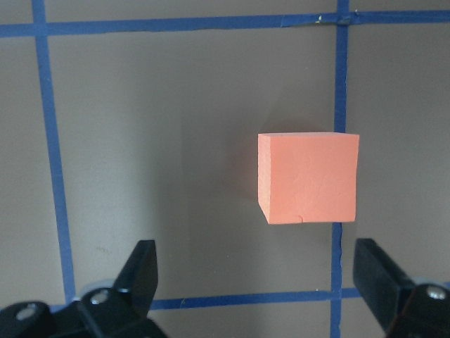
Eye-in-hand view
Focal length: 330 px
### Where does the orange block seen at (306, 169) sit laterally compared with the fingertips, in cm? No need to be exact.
right: 4

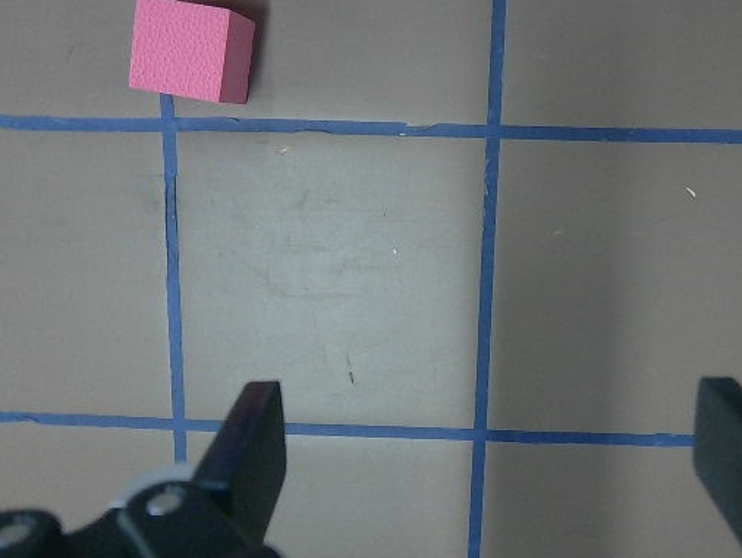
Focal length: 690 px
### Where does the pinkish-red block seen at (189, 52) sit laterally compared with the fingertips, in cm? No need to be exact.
left: 18

